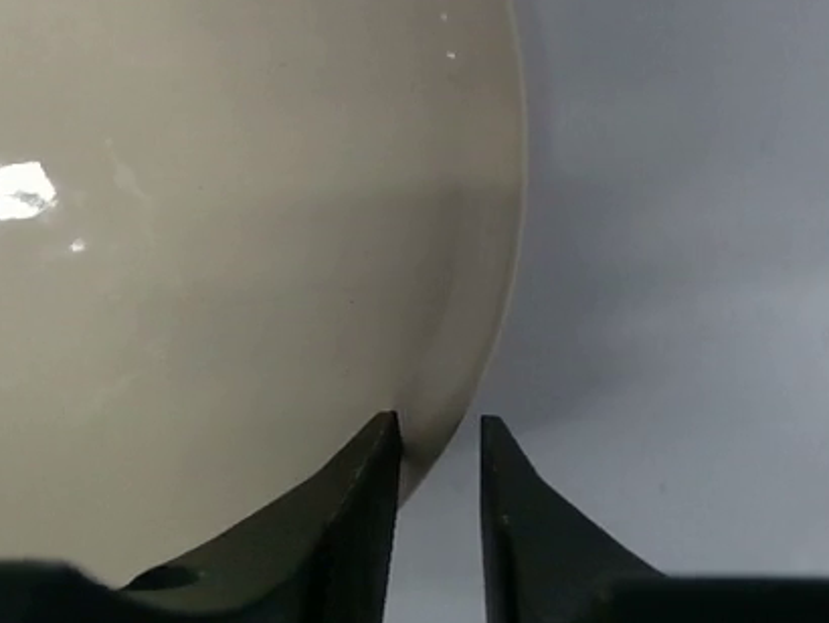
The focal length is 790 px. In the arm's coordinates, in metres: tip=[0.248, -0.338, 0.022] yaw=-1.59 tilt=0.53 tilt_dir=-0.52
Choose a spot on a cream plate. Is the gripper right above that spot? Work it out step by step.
Cream plate: at (174, 108)
Where the gripper would land: (424, 401)
Offset right in the image ≈ -0.039 m
Offset up in the image ≈ 0.059 m
Image right, in the arm's axes = (cos(yaw), sin(yaw)) = (cos(-1.59), sin(-1.59)) = (-0.019, -1.000)
Image up, in the arm's axes = (-sin(yaw), cos(yaw)) = (1.000, -0.019)
Move = offset right × image right + offset up × image up = -0.039 × (-0.019, -1.000) + 0.059 × (1.000, -0.019) = (0.060, 0.038) m
Goal = tip + move = (0.248, -0.338) + (0.060, 0.038) = (0.308, -0.300) m
Distance to move = √(0.060² + 0.038²) = 0.071 m
Lined up (within 0.02 m)? 0.071 ≥ 0.02, so no
